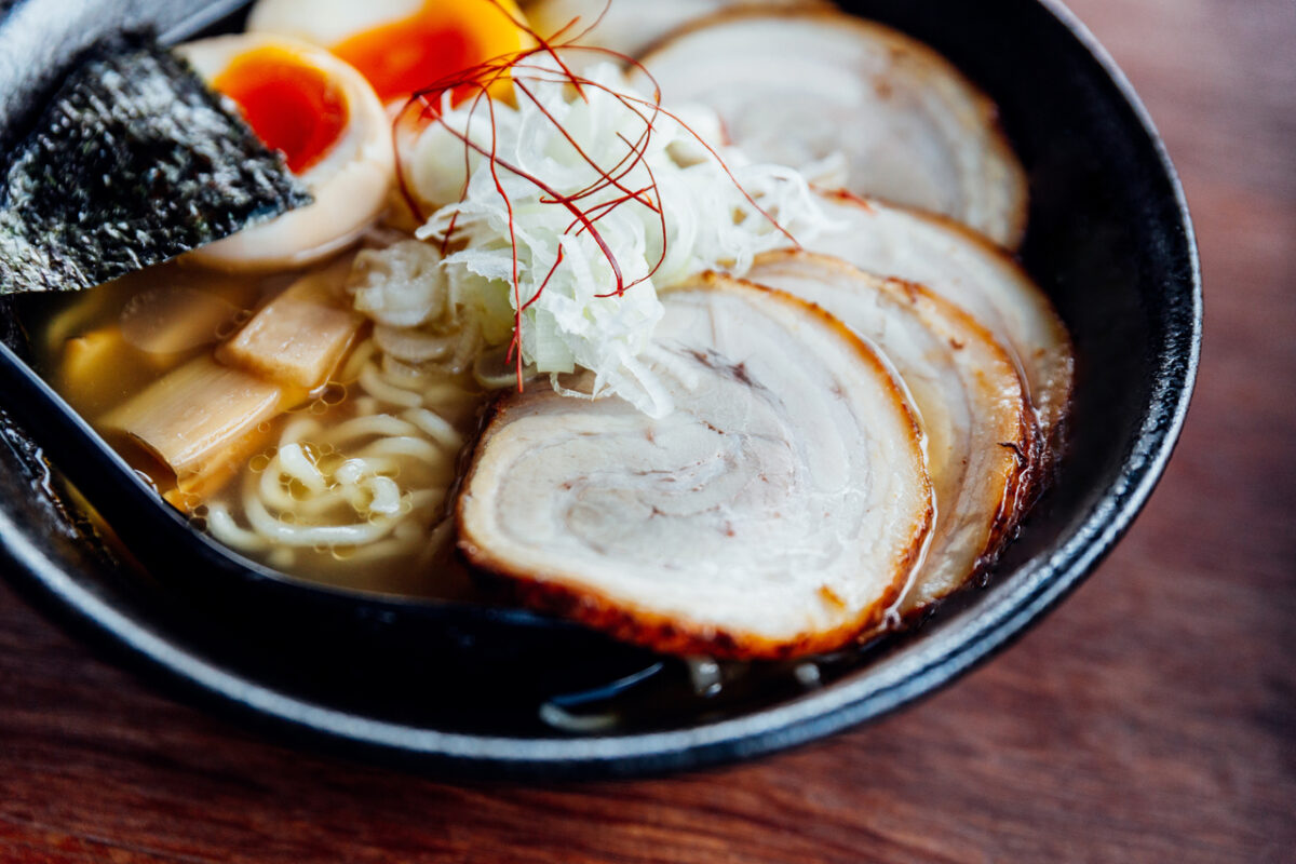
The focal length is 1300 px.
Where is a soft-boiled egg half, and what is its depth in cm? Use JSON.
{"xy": [306, 140], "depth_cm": 27.2}
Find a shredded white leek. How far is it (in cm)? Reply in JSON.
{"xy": [553, 228], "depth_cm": 24.1}
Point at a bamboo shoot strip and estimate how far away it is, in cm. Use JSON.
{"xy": [196, 414], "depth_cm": 23.8}
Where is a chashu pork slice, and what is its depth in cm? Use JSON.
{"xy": [713, 486], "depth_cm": 21.8}
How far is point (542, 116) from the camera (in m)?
0.252
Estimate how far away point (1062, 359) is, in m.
0.245
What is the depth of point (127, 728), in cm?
22.5
